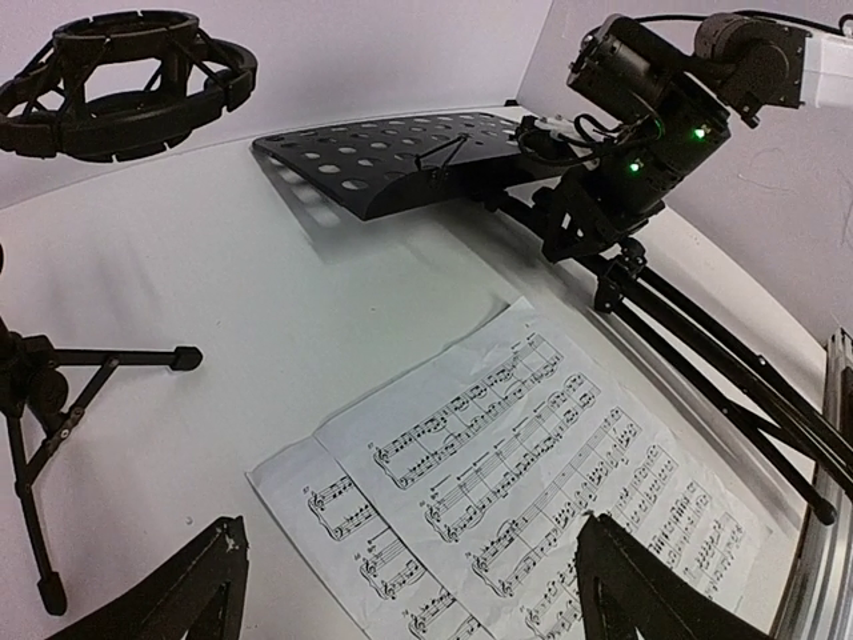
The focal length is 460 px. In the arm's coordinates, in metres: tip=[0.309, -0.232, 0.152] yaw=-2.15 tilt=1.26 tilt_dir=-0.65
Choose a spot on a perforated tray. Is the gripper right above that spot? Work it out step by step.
Perforated tray: at (360, 163)
Where the gripper would land: (345, 621)
Gap right in the picture ~ -0.033 m (measured parallel to the ground, though from here the point appears right of the landing spot)
Gap up in the picture ~ 0.356 m
Picture right, in the arm's axes = (cos(yaw), sin(yaw)) = (cos(-2.15), sin(-2.15)) = (-0.547, -0.837)
Picture up, in the arm's axes = (-sin(yaw), cos(yaw)) = (0.837, -0.547)
Move = gap right * picture right + gap up * picture up = -0.033 * (-0.547, -0.837) + 0.356 * (0.837, -0.547) = (0.316, -0.167) m
New position = tip + move = (0.309, -0.232) + (0.316, -0.167) = (0.625, -0.399) m
Distance to move = sqrt(0.316**2 + (-0.167)**2) = 0.357 m
Lined up (within 0.02 m)? 0.357 >= 0.02, so no
